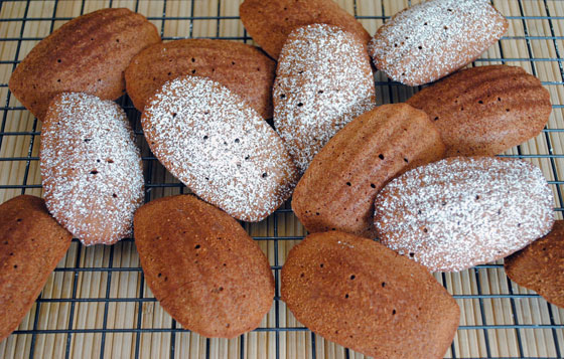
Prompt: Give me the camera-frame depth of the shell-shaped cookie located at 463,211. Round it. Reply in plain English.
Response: The z-distance from the camera to the shell-shaped cookie located at 463,211 is 27 cm.

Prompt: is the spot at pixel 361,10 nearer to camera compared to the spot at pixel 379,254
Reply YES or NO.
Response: NO

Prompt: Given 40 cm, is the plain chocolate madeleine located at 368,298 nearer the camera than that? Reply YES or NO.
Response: YES

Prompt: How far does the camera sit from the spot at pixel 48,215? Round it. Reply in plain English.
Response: In this image, the depth of the spot at pixel 48,215 is roughly 29 cm.

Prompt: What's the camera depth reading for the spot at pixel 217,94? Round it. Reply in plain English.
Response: The range from the camera to the spot at pixel 217,94 is 30 cm.

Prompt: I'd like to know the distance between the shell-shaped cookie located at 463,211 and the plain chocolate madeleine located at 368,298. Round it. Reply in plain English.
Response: The distance from the shell-shaped cookie located at 463,211 to the plain chocolate madeleine located at 368,298 is 5 cm.

